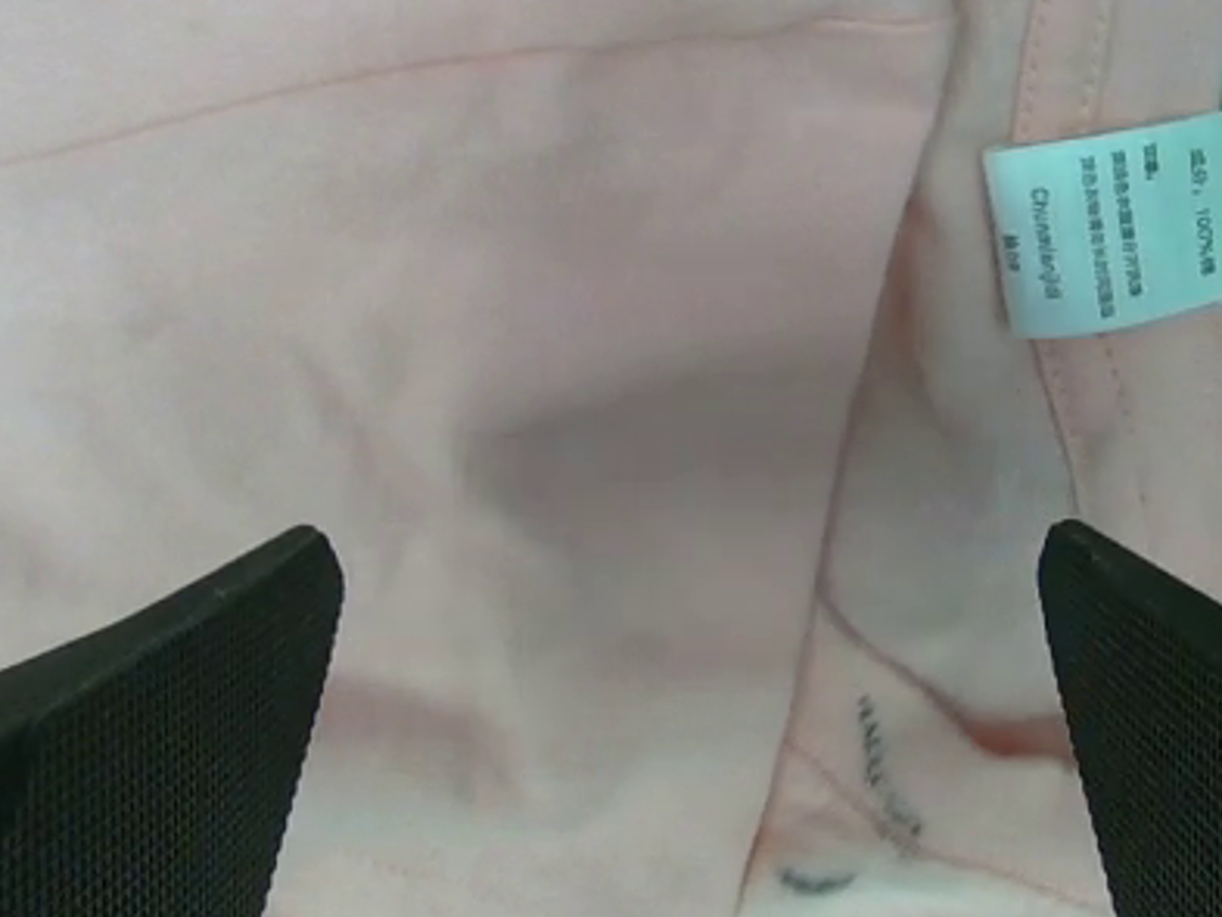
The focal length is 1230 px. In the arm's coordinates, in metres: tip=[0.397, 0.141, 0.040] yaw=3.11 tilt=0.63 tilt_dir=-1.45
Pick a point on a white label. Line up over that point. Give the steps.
White label: pixel (1127, 231)
Going straight down, the gripper lands at: (710, 478)
Error right in the picture ≈ 0.056 m
Error up in the picture ≈ 0.037 m
Picture right, in the arm's axes = (cos(yaw), sin(yaw)) = (cos(3.11), sin(3.11)) = (-1.000, 0.032)
Picture up, in the arm's axes = (-sin(yaw), cos(yaw)) = (-0.032, -1.000)
Move = error right × picture right + error up × picture up = 0.056 × (-1.000, 0.032) + 0.037 × (-0.032, -1.000) = (-0.057, -0.035) m
Goal = tip + move = (0.397, 0.141) + (-0.057, -0.035) = (0.340, 0.106) m
Length of the move = √((-0.057)² + (-0.035)²) = 0.067 m
Lined up before moving (within 0.02 m)? 0.067 ≥ 0.02, so no
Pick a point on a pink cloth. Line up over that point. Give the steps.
Pink cloth: pixel (387, 94)
Going straight down, the gripper lands at: (710, 478)
Error right in the picture ≈ -0.044 m
Error up in the picture ≈ 0.055 m
Picture right, in the arm's axes = (cos(yaw), sin(yaw)) = (cos(3.11), sin(3.11)) = (-1.000, 0.032)
Picture up, in the arm's axes = (-sin(yaw), cos(yaw)) = (-0.032, -1.000)
Move = error right × picture right + error up × picture up = -0.044 × (-1.000, 0.032) + 0.055 × (-0.032, -1.000) = (0.042, -0.056) m
Goal = tip + move = (0.397, 0.141) + (0.042, -0.056) = (0.439, 0.085) m
Length of the move = √(0.042² + (-0.056)²) = 0.070 m
Lined up before moving (within 0.02 m)? 0.070 ≥ 0.02, so no
